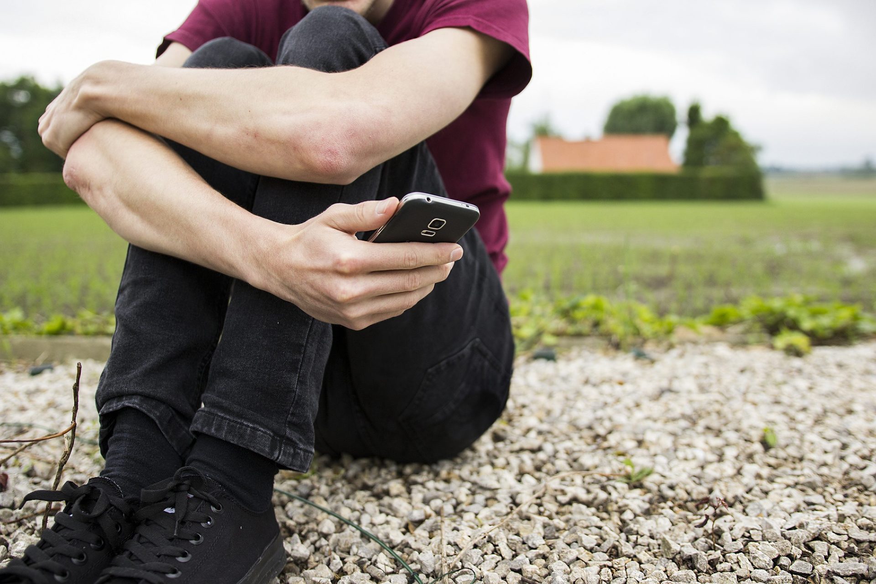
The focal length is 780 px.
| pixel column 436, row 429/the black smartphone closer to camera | the black smartphone |
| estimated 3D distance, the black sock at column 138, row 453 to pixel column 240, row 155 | 0.348 m |
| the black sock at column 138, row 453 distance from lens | 0.859 m |
